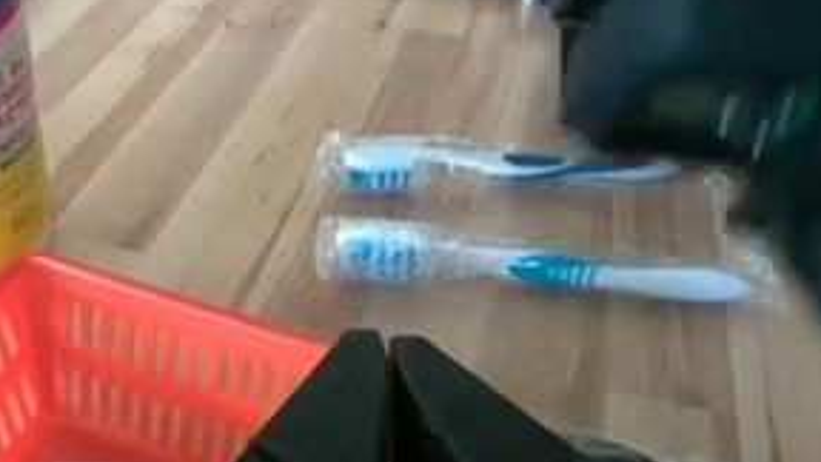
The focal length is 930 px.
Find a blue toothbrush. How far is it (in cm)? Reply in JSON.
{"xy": [372, 249], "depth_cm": 35.7}
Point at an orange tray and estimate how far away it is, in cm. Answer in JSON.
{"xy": [75, 369], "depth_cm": 28.1}
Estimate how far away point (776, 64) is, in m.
0.160
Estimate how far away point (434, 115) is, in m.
0.461
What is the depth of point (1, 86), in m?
0.296
